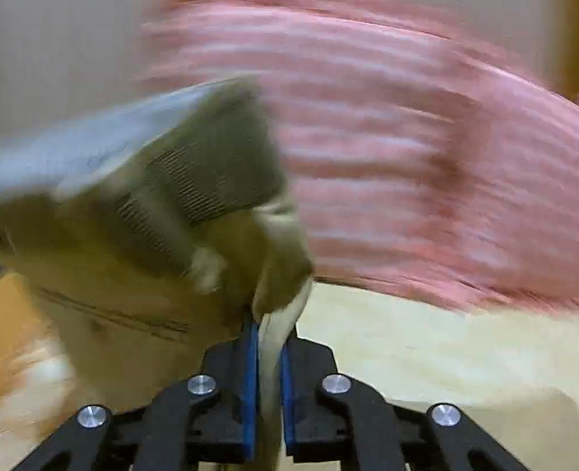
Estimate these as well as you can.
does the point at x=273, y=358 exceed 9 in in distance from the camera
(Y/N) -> N
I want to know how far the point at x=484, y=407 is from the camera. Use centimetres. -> Somewhere near 28.7 cm.
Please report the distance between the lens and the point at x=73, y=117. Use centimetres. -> Depth: 54.4 cm.
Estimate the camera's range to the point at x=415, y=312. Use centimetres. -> Roughly 44.8 cm from the viewpoint.
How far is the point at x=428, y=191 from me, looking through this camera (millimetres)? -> 501 mm.
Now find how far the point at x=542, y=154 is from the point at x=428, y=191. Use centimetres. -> Roughly 21.6 cm.
